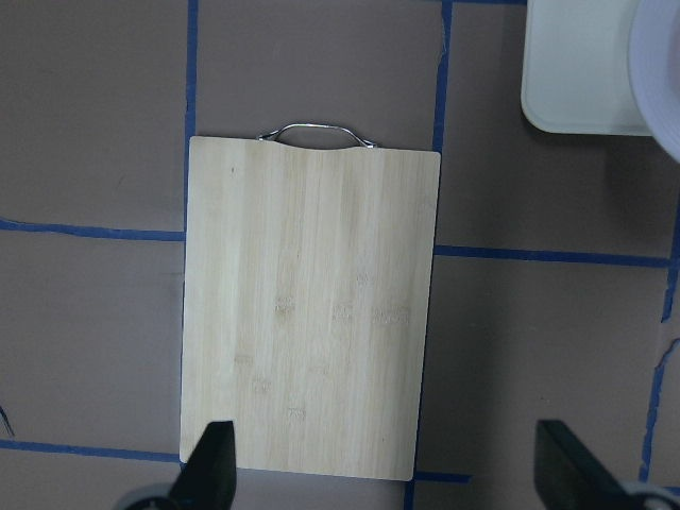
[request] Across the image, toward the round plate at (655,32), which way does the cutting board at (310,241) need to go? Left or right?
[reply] right
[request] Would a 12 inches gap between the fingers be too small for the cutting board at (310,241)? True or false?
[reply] false
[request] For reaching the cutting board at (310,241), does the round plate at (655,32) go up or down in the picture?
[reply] down
